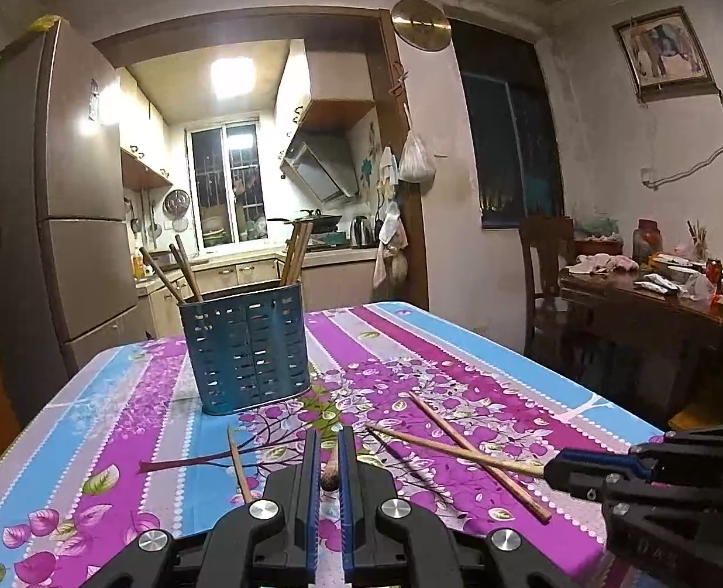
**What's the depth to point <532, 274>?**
192.6 centimeters

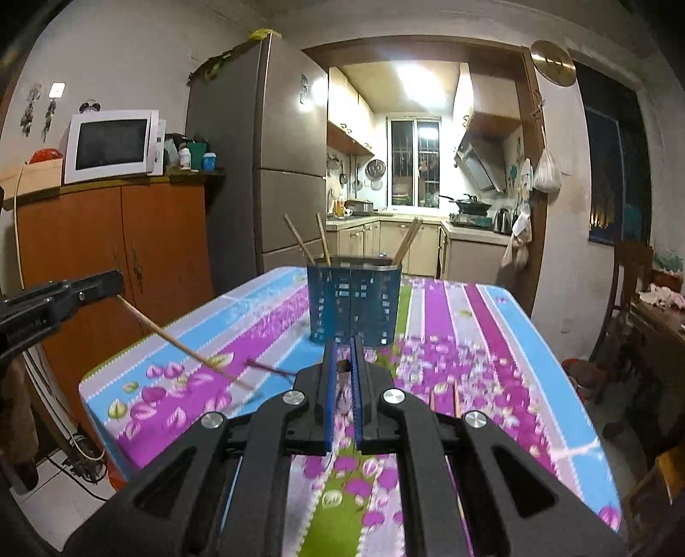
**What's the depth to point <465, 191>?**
313.4 centimeters

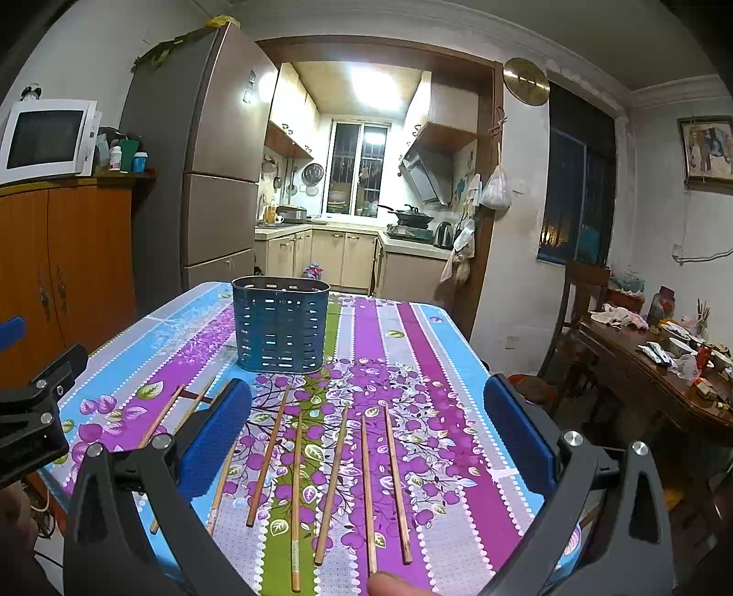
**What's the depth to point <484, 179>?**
148.2 centimeters

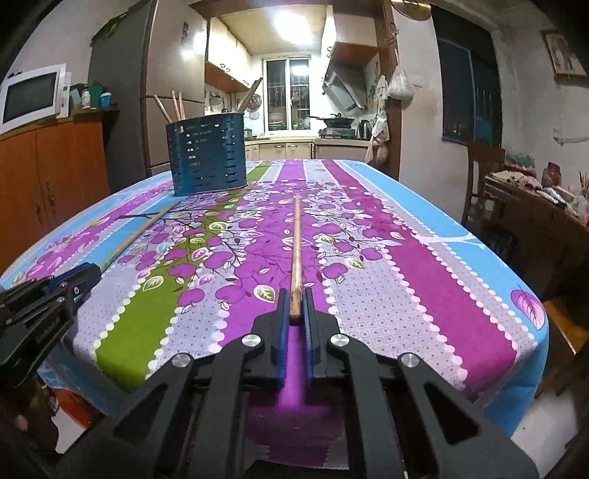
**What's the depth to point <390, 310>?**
12.4 centimeters

